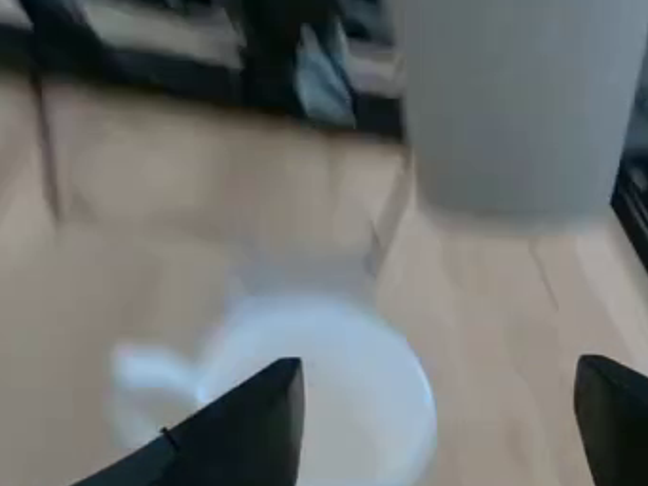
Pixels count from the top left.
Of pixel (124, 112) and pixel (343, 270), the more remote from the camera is pixel (124, 112).
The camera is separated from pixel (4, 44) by 55 centimetres.
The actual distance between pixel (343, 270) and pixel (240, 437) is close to 33 centimetres.
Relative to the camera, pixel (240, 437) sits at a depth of 7 centimetres.
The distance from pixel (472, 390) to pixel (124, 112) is 37 centimetres.
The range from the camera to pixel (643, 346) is 46 centimetres.
